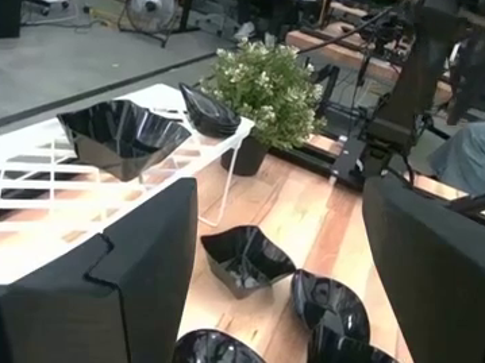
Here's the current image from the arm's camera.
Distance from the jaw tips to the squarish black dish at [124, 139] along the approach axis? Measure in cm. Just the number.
27

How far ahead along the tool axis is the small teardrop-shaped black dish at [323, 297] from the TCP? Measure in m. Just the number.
0.28

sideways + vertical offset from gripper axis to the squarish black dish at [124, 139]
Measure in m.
0.12 to the left, 0.09 down

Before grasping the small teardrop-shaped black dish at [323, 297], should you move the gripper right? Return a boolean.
true

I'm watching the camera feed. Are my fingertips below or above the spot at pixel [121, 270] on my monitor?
above

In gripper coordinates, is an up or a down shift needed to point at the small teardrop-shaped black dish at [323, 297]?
down

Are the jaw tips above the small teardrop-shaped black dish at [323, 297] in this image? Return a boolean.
true

